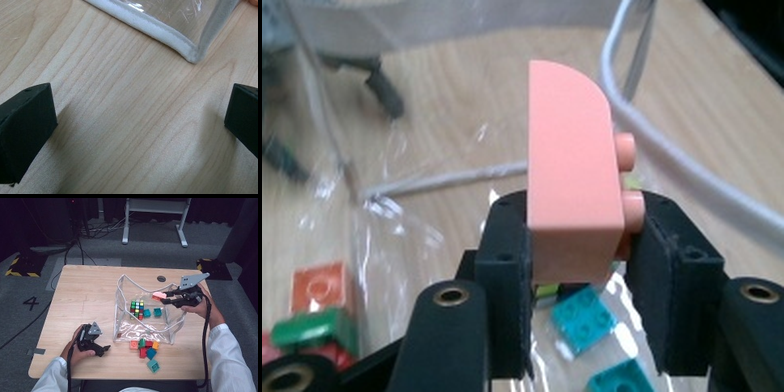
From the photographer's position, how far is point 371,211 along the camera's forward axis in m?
0.325

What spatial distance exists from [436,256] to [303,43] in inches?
6.44

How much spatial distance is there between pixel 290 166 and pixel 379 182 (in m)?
0.063

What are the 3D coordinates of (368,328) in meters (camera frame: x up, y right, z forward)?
(-0.085, -0.099, 0.275)

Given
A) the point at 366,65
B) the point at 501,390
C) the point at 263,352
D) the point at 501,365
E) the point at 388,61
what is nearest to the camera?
the point at 501,365

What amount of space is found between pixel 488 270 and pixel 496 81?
375 millimetres

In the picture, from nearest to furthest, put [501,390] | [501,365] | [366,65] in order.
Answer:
[501,365]
[501,390]
[366,65]

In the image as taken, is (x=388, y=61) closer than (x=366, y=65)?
No

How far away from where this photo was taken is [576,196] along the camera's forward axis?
0.285 feet

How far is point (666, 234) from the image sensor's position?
0.078 meters

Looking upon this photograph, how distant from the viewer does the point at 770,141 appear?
0.405m

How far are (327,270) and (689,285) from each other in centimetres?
25.3

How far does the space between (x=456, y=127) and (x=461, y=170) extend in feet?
0.164

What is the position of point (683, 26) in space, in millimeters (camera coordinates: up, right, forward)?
(209, 198, 510)

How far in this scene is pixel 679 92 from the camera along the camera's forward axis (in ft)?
1.433

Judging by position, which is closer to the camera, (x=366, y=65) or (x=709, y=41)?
(x=366, y=65)

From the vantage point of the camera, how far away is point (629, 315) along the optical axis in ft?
0.955

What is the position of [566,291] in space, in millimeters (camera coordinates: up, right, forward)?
(-62, 29, 275)

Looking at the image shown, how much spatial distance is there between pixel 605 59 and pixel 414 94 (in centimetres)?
29.7

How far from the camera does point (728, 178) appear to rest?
0.374 metres

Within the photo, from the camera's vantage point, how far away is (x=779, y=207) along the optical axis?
1.172 ft

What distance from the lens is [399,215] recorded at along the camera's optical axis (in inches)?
12.80

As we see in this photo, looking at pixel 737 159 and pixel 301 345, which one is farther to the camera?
pixel 737 159
